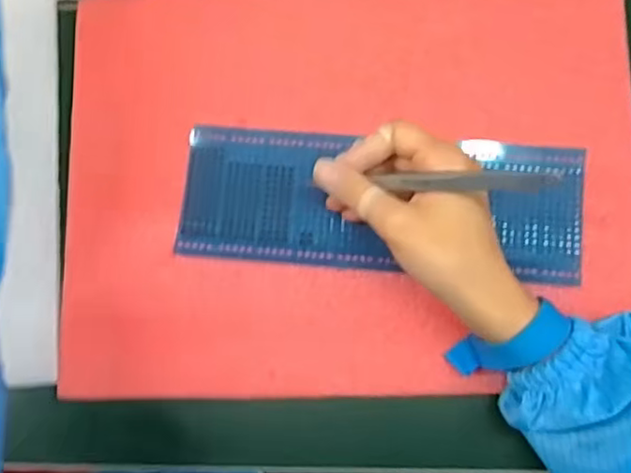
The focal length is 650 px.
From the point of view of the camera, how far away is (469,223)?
1.061 feet

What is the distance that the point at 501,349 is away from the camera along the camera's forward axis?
13.01 inches

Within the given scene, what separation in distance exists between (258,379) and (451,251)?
0.142 meters

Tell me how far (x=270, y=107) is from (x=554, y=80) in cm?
17.8

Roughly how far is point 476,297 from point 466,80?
153mm

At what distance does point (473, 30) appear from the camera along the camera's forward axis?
0.407 meters

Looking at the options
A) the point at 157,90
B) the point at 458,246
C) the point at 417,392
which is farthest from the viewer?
the point at 157,90

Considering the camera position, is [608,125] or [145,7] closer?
[608,125]

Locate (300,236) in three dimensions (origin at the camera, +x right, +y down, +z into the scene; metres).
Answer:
(-0.009, 0.000, 0.397)

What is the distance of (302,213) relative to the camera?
400 millimetres

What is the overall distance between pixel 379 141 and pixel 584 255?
142mm

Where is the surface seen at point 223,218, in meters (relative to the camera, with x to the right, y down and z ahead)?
(-0.057, -0.011, 0.402)

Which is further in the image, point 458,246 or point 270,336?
point 270,336

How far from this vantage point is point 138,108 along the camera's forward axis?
0.414m

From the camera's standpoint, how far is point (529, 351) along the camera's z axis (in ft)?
1.063

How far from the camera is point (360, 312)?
38.7 cm

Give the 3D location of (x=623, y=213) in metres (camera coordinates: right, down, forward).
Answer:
(0.183, -0.014, 0.379)

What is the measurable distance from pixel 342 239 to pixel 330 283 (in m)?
0.028

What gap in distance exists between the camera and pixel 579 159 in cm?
38.5

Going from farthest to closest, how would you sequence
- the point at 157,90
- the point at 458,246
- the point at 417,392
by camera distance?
the point at 157,90 > the point at 417,392 > the point at 458,246

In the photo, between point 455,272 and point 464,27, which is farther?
point 464,27

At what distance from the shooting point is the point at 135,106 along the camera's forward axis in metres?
0.414

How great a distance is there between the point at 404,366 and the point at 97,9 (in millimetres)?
301
